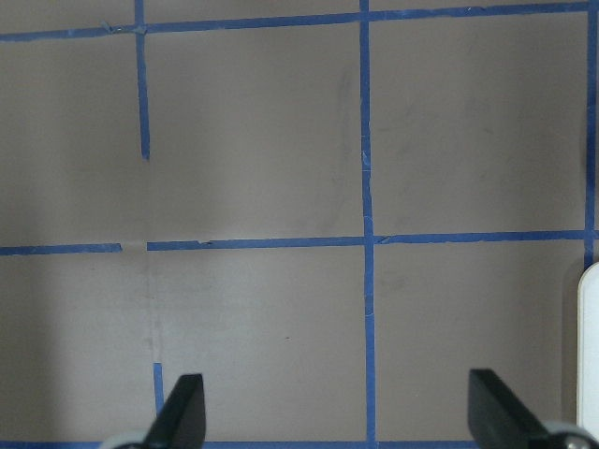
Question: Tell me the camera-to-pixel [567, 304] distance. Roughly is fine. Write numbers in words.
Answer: four hundred seventy-nine millimetres

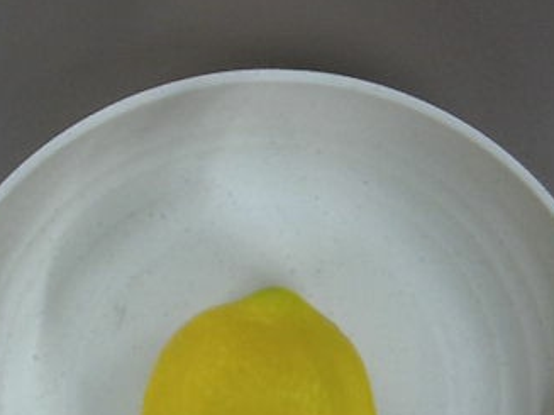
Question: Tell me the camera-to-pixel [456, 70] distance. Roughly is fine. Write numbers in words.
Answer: two hundred eight millimetres

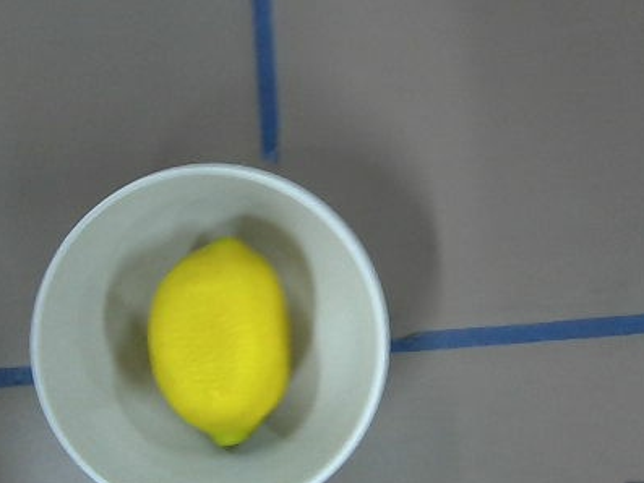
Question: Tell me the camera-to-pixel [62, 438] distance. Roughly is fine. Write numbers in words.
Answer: three hundred thirty millimetres

